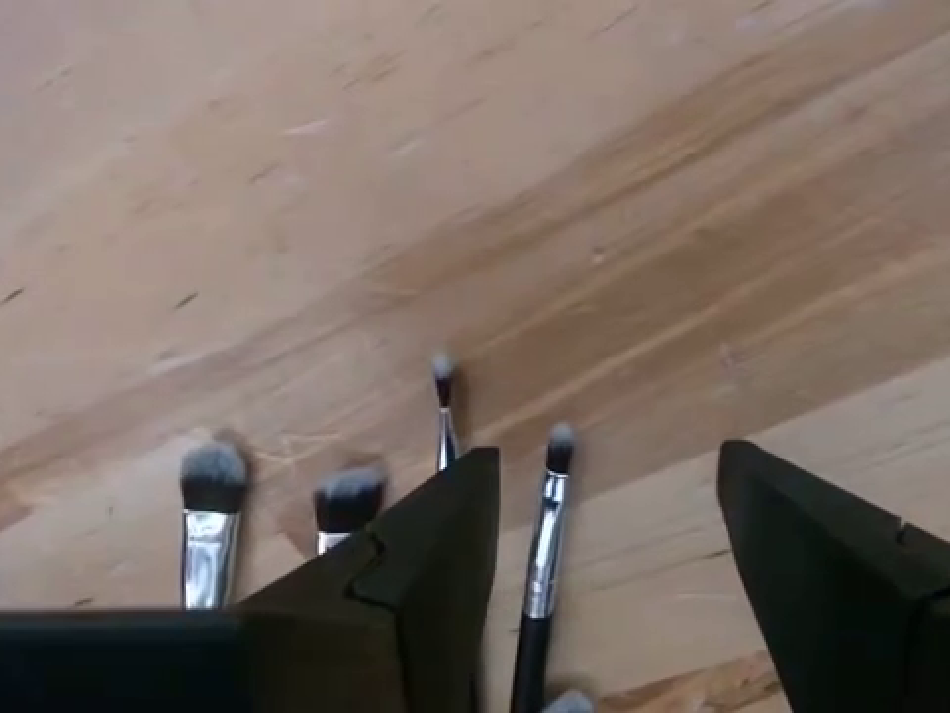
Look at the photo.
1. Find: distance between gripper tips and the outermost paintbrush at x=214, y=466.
6.4 centimeters
